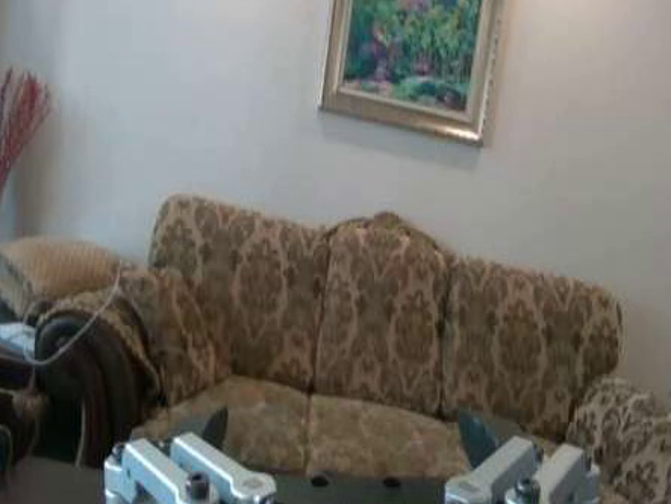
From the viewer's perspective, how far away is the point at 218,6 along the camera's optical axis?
228.6 centimetres

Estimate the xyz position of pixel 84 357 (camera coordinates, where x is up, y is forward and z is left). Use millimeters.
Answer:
(-234, 1422, 744)

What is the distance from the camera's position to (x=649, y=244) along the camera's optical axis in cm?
240.2

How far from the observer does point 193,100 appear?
2.299 metres

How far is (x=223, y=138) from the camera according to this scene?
7.582 feet

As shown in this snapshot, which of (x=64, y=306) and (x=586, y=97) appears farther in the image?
(x=586, y=97)

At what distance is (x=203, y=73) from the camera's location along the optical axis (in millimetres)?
2296

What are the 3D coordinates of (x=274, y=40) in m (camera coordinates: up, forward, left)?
(0.744, 2.302, 0.289)

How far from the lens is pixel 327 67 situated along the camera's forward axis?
2306mm

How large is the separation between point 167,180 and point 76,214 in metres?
0.452

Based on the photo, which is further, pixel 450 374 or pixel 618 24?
pixel 618 24

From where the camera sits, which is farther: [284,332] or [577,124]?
[577,124]

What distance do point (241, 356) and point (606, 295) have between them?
154.2 cm

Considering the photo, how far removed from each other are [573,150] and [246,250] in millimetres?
1577

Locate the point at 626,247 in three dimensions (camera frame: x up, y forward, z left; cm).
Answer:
(1.6, 240.0, -138.9)

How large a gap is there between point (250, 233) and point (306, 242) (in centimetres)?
23.5

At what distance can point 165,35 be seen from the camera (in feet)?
7.490

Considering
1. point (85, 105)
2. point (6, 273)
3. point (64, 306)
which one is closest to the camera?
point (64, 306)

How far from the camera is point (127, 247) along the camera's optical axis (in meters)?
2.310

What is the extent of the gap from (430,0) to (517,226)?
0.894 m

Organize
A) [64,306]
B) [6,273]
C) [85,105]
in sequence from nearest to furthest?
[64,306] < [6,273] < [85,105]

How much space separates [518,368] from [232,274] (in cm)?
120.4

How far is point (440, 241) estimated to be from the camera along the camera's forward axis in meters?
2.377
